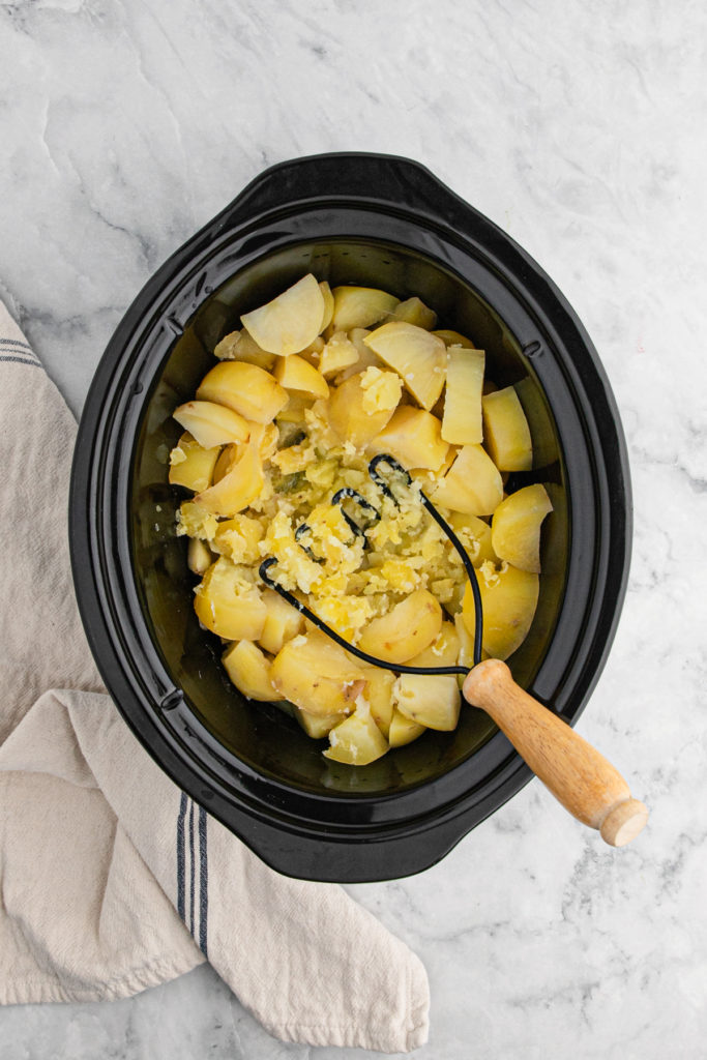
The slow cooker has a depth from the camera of 691 millimetres.
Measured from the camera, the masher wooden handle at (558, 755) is 572 millimetres away.
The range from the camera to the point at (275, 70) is 772 millimetres.
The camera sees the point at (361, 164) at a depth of 655 millimetres.
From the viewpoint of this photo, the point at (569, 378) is 656 millimetres away.
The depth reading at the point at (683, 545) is 803 millimetres.
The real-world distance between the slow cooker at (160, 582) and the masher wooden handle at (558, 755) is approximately 256 millimetres.
